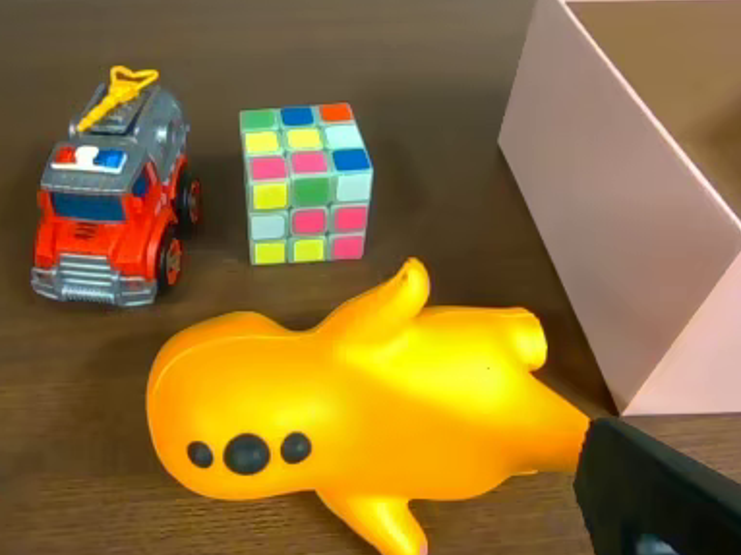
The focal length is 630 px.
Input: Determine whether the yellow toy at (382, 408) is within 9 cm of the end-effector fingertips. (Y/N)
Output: N
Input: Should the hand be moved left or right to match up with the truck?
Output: left
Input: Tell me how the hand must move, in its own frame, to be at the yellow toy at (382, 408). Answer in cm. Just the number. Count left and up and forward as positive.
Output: (-3.0, -6.4, 8.2)
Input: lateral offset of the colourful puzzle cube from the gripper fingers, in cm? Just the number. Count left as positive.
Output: -0.8
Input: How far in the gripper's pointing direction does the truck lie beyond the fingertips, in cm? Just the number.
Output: 16.9
